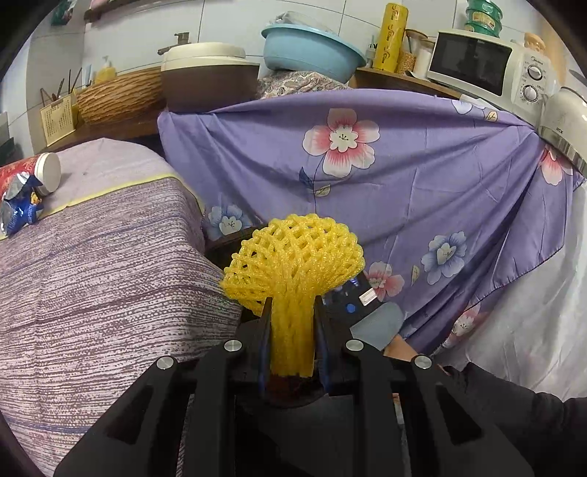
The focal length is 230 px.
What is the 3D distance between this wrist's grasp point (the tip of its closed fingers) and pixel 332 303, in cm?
8.8

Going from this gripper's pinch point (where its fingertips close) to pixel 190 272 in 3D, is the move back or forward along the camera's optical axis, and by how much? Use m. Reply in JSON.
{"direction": "forward", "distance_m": 0.021}

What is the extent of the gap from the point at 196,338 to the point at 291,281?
76 millimetres

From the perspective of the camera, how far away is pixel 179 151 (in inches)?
18.13

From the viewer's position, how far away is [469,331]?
1.219 feet

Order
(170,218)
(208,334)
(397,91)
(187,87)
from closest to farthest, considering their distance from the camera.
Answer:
(208,334) < (170,218) < (397,91) < (187,87)

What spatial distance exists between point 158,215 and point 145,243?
0.115ft

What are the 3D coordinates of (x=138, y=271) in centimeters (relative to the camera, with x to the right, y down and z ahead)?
(-11.4, 1.9, 13.5)

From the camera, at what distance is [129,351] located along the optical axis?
95mm

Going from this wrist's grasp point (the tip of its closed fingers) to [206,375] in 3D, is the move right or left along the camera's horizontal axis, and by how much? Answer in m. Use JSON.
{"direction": "left", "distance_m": 0.028}

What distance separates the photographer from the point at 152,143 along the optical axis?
0.443 metres

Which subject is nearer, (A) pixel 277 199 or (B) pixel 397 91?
(B) pixel 397 91

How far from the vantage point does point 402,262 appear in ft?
1.689

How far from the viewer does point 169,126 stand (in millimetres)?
421

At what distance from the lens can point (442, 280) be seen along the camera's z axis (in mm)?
416

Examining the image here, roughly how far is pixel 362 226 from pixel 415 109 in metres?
0.288

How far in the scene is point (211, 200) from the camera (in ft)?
1.822

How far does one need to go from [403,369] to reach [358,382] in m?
0.020

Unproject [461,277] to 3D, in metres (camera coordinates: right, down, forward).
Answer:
(0.371, 0.071, 0.398)

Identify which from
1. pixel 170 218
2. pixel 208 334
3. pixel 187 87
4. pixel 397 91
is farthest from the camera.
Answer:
pixel 187 87

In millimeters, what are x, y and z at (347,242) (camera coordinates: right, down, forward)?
(34, -2, 144)

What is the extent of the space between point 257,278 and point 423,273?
49.9 cm

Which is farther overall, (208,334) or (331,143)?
(331,143)

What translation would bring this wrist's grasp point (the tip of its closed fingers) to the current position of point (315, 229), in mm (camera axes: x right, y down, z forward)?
(13, -45, 9)

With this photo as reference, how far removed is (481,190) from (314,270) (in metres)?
0.442

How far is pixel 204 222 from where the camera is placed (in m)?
0.571

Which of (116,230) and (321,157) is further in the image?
(321,157)
